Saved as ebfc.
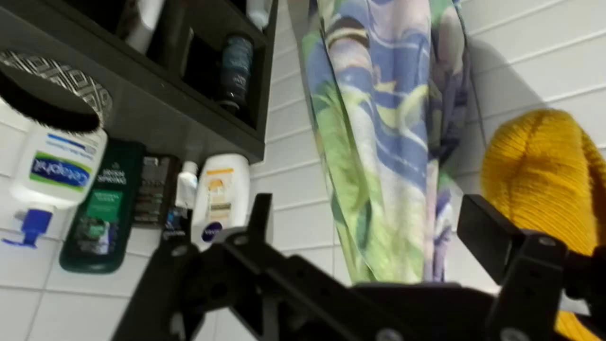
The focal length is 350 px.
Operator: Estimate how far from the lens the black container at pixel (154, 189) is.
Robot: 63.9 cm
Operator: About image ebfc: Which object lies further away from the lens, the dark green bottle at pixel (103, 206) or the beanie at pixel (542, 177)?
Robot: The dark green bottle
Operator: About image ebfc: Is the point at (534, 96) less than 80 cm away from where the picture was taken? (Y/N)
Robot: Y
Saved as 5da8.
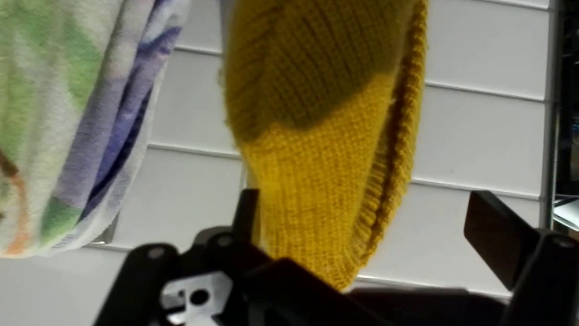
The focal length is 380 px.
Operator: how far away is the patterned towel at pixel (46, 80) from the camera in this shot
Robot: 17.7 cm
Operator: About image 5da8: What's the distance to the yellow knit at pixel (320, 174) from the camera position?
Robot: 14.7 cm
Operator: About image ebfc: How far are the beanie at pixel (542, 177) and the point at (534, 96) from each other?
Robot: 23.7 cm
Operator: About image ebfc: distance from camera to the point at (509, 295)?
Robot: 8.3 cm
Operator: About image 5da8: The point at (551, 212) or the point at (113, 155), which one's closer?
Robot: The point at (113, 155)
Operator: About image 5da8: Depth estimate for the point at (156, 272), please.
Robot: 9.9 cm
